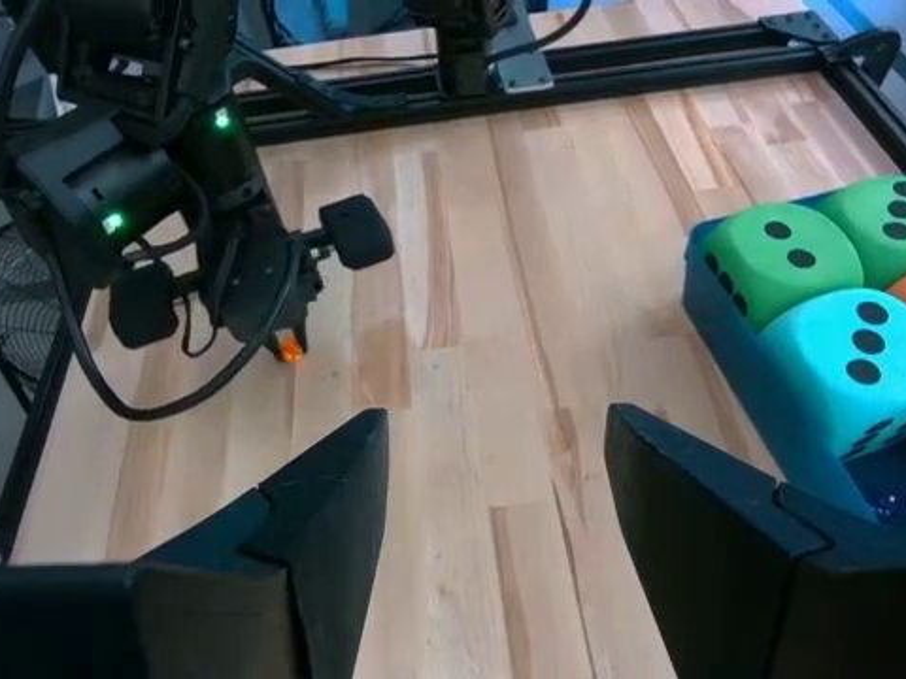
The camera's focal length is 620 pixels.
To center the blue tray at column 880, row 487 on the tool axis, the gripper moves 25 cm right and 16 cm down.
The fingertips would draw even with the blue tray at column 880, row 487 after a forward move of 22 cm.
